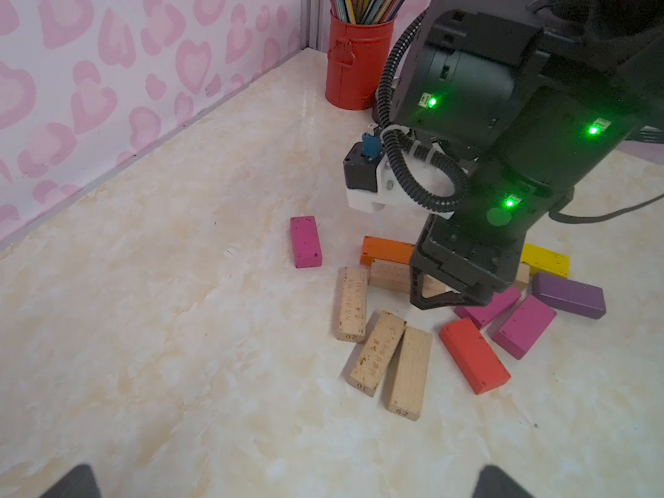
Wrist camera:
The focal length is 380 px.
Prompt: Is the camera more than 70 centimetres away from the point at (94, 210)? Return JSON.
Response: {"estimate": false}

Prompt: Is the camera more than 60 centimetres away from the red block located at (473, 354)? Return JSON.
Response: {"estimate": false}

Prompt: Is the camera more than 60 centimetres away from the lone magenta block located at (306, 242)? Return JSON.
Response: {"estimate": false}

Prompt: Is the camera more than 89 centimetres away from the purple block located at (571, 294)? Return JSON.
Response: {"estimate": false}

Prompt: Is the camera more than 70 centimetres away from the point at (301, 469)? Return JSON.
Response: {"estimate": false}

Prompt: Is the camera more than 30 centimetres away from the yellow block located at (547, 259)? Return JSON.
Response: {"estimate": true}

